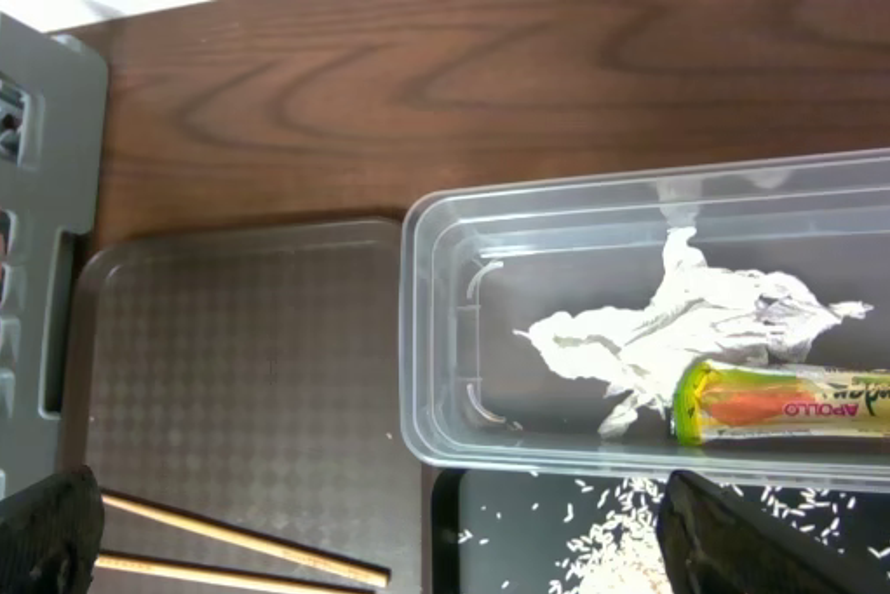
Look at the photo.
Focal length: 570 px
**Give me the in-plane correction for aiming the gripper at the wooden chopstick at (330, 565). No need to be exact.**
Left: 3 cm; down: 23 cm

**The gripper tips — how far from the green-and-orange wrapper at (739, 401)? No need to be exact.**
27 cm

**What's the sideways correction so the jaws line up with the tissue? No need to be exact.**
Right: 19 cm

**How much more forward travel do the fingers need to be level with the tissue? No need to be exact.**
20 cm

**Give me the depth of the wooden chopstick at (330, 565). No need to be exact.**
37 cm

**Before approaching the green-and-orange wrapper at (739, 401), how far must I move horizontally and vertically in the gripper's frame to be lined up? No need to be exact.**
Right: 19 cm; down: 9 cm

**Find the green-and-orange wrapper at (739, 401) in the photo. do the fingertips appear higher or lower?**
Lower

